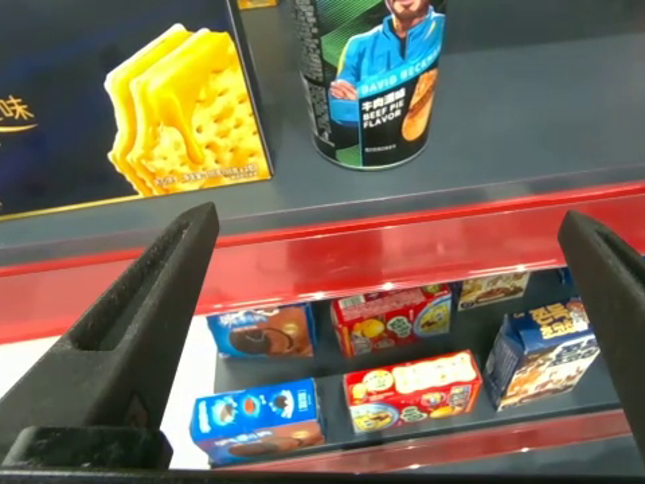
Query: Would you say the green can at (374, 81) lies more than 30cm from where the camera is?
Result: no
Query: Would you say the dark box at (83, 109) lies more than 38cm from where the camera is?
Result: no
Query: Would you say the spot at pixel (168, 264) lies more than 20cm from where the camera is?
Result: no
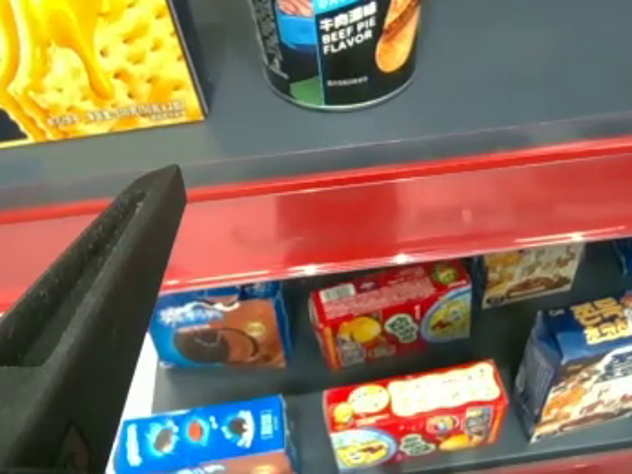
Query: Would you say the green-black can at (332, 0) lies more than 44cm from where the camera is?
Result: no
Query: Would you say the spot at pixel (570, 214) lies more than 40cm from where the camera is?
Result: no
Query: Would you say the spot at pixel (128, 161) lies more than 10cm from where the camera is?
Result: yes
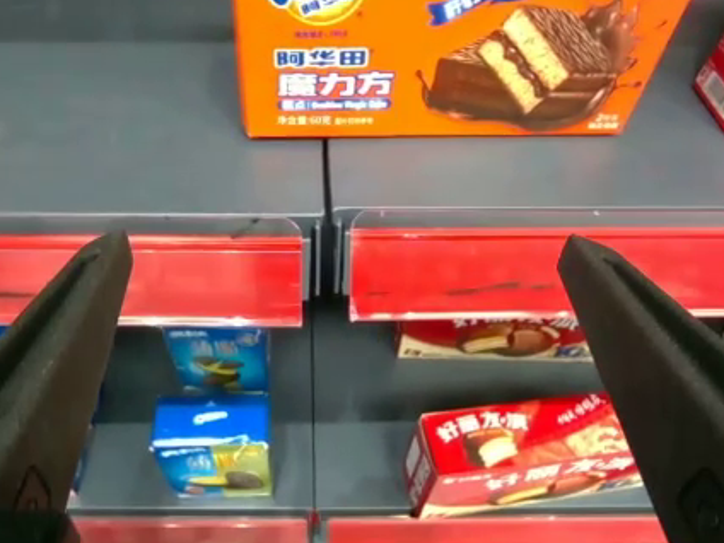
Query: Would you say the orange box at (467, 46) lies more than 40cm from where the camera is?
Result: no
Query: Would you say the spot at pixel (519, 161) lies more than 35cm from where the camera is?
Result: no
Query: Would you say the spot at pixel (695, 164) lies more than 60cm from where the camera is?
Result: no
